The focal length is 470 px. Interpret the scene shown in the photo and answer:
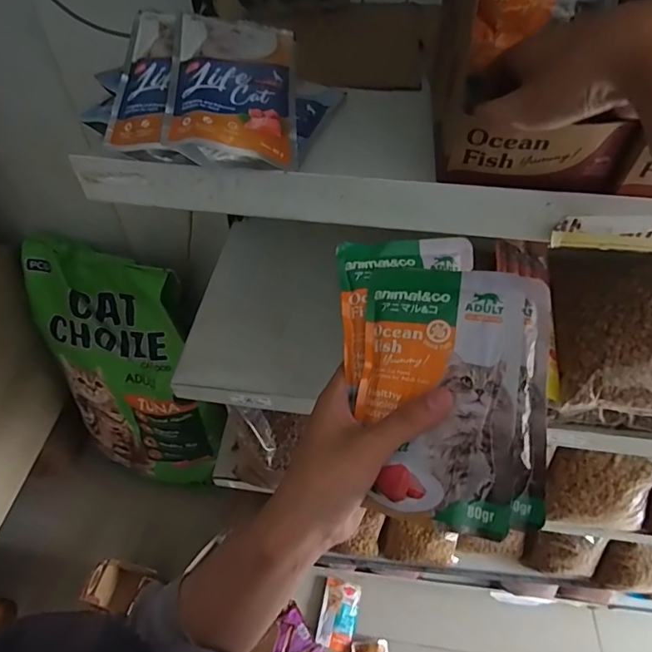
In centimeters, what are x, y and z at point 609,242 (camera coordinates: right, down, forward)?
(18.7, -5.6, 31.3)

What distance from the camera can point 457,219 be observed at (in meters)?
0.320

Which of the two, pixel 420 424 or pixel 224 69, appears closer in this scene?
pixel 420 424

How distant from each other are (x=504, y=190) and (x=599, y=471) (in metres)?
0.548

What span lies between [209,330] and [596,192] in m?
0.475

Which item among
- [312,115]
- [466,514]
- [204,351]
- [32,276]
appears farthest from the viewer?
[32,276]

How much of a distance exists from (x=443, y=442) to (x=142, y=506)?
1495 mm

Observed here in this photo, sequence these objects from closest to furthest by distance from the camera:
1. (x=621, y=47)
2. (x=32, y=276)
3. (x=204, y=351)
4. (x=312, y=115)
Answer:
(x=621, y=47) < (x=312, y=115) < (x=204, y=351) < (x=32, y=276)

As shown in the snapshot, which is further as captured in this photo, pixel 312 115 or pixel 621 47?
pixel 312 115

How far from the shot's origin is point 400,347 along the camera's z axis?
285 millimetres

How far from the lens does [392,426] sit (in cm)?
26.5

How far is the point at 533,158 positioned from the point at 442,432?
17.0 cm

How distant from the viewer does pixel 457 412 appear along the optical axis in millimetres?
270

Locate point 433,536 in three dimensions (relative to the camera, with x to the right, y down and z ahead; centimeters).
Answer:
(20.6, 40.3, 93.3)

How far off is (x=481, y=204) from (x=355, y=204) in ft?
0.275

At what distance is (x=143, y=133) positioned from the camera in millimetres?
306

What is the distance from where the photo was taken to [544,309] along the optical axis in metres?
0.291

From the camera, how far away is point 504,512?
0.842 ft

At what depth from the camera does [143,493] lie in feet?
4.969

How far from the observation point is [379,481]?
280mm

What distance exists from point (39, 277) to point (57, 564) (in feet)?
2.944

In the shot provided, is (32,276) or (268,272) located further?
(32,276)

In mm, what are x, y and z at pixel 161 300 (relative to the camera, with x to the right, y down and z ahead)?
(-340, -54, 959)
